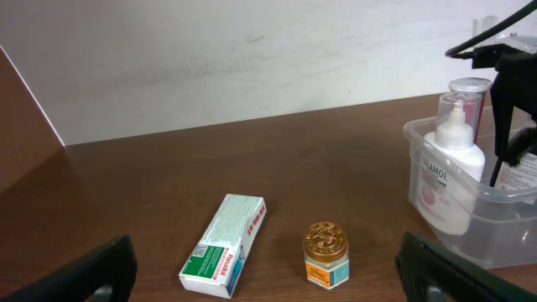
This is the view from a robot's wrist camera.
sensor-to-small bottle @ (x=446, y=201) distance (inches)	10
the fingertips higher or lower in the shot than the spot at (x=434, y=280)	higher
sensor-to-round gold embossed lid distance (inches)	10
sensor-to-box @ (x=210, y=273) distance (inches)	10
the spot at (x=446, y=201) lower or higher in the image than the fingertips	higher
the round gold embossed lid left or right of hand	right
